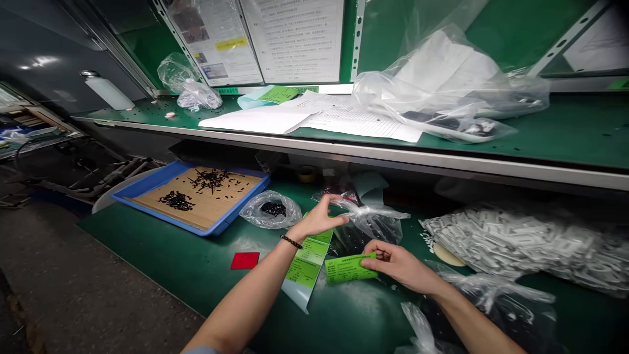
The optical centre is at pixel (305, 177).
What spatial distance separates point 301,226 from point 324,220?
0.051 meters

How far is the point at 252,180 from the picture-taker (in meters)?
0.728

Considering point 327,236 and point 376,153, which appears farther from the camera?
point 327,236

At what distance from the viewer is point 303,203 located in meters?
0.579

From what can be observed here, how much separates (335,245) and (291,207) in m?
0.189

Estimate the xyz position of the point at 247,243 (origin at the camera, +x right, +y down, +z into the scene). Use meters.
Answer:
(-0.182, 0.274, 0.491)

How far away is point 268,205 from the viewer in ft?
1.915

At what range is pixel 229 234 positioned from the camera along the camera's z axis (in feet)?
1.705

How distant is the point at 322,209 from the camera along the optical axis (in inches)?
13.73

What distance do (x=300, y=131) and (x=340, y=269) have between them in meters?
0.330

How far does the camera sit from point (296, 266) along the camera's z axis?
0.410 meters

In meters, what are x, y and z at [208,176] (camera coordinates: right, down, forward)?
(-0.474, -0.013, 0.769)

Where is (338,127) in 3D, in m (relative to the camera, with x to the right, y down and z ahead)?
(0.054, -0.106, 0.248)

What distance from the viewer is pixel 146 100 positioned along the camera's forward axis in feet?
2.100

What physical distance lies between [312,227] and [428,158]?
254 millimetres

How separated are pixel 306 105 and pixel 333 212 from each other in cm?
37.0

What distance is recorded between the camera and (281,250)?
11.75 inches

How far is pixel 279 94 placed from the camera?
1.279 feet

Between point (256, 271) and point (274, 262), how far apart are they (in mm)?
36
